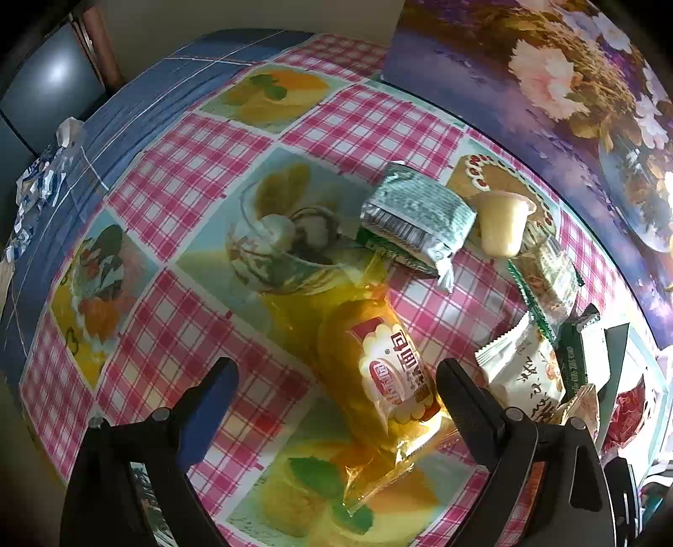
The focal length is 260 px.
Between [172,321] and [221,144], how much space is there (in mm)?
144

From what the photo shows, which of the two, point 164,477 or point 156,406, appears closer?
point 164,477

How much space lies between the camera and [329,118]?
0.607ft

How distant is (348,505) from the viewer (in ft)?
0.36

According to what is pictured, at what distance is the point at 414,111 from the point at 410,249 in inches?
6.49

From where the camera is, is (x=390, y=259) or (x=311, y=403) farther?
(x=390, y=259)

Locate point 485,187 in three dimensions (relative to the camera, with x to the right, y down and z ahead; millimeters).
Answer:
(121, -82, 172)

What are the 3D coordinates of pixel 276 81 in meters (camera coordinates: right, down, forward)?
(-0.063, -0.219, 0.203)

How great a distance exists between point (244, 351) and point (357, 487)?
10.2 cm

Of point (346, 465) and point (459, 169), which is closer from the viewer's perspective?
point (346, 465)

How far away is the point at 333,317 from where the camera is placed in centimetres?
10.8

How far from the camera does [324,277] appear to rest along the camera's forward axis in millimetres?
148

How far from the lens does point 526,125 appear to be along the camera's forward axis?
15.6 centimetres

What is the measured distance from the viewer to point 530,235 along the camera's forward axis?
0.536 ft

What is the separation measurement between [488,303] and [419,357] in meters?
0.08

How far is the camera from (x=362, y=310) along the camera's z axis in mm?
109

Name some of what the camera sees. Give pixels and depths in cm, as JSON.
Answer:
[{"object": "counter", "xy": [168, 189], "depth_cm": 16.2}]

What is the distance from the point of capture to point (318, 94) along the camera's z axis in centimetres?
19.6
